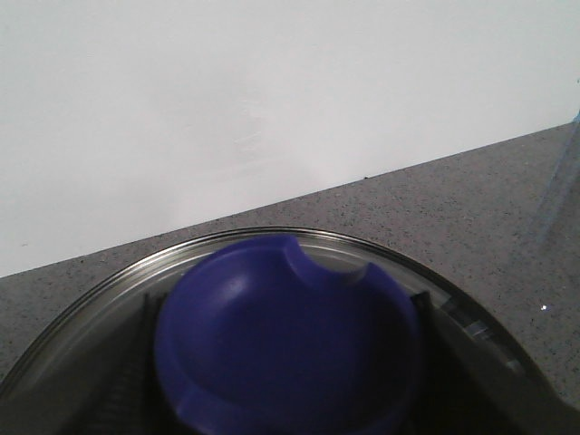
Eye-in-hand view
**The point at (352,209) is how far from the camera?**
Approximately 0.447 metres.

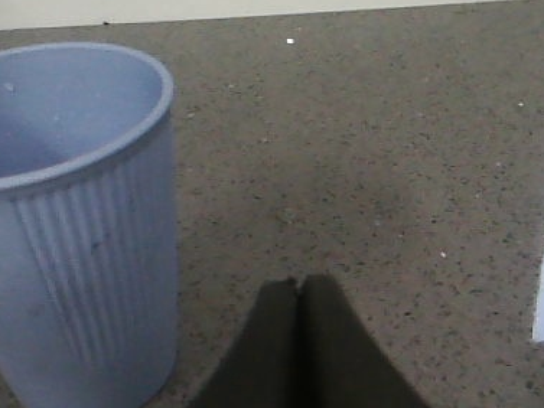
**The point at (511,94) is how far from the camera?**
Approximately 0.401 metres.

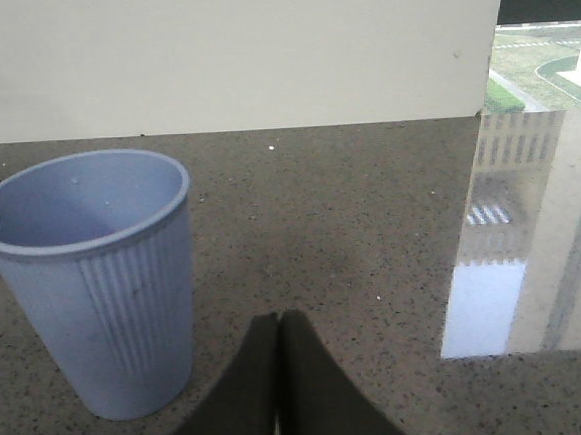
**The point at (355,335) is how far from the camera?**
Approximately 0.272 metres.

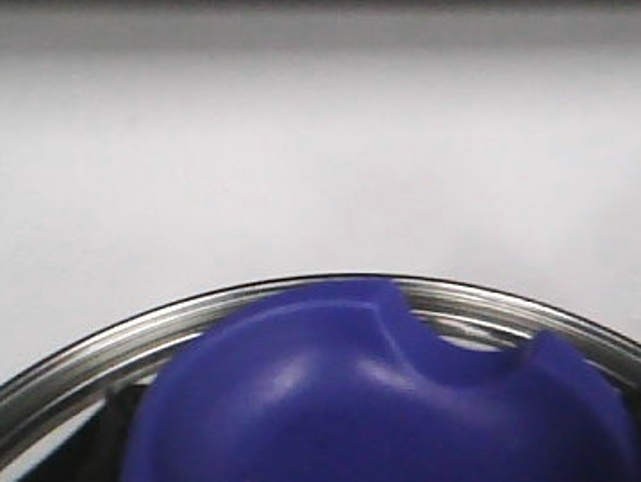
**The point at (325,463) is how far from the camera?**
Approximately 0.101 metres.

